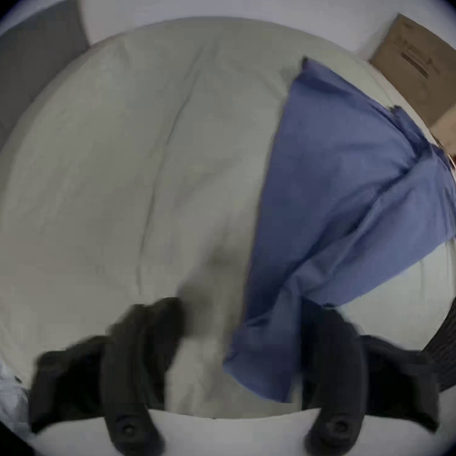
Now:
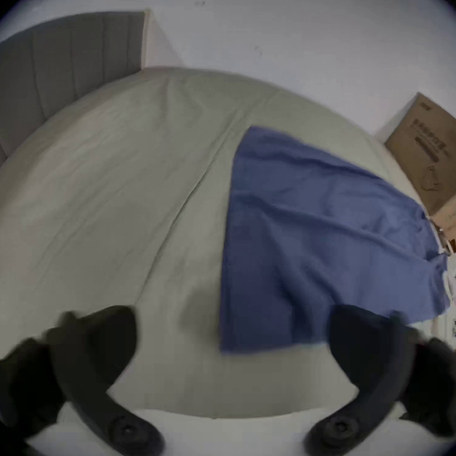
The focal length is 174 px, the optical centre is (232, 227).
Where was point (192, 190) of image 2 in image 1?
[175, 100]
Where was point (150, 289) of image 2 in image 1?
[152, 211]
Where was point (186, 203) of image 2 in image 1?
[172, 112]
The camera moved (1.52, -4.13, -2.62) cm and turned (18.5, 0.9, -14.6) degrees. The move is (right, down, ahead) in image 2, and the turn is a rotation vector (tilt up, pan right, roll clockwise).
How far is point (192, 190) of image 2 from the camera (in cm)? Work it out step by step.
Match in image 1: (175, 100)
Lens distortion: too large to triangulate
Estimated depth: about 19.1 cm
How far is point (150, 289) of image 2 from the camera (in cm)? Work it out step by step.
Match in image 1: (152, 211)
Lens distortion: too large to triangulate
Estimated depth: about 12.9 cm
